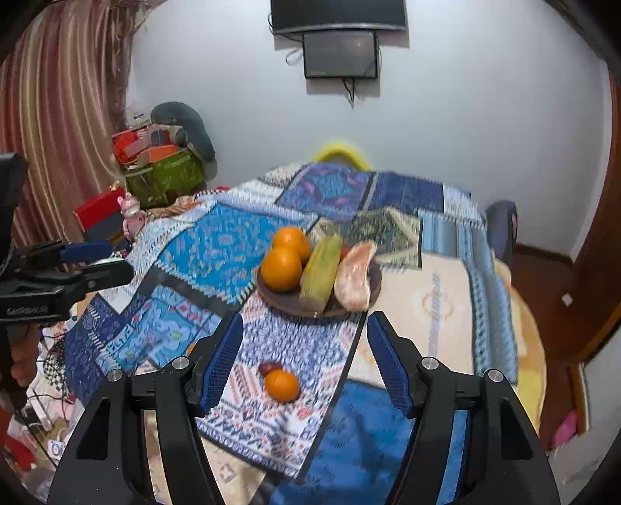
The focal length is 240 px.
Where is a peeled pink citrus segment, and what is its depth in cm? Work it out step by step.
Location: (354, 278)
Opposite edges: (336, 274), (367, 277)
Apparent span = √((367 - 336)² + (277 - 274)²) = 31 px
Real span ≈ 4.1 cm
Depth = focal length × real span / apparent span = 240 × 4.1 / 31 = 31.7 cm
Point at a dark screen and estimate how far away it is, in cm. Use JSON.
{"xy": [340, 54], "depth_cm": 89.4}
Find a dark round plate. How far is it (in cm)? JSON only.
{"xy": [287, 305], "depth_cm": 32.0}
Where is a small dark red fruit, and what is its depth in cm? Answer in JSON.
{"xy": [268, 368], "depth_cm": 24.8}
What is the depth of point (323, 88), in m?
1.105
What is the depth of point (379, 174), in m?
0.669
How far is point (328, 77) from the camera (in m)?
1.000
